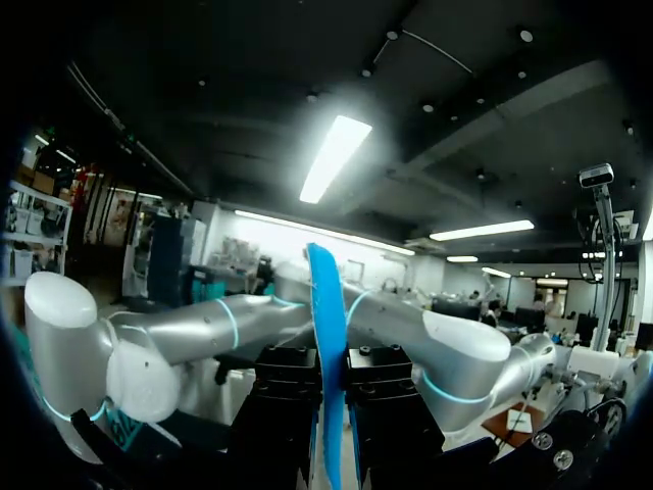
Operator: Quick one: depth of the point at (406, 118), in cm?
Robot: 203.9 cm
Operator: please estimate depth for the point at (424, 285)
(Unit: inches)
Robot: 229.9 in
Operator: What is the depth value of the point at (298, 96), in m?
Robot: 2.037 m
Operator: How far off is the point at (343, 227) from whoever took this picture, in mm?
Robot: 5584 mm
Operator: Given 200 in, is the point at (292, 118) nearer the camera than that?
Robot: Yes
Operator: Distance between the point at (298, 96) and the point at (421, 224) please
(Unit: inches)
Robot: 163.6 in
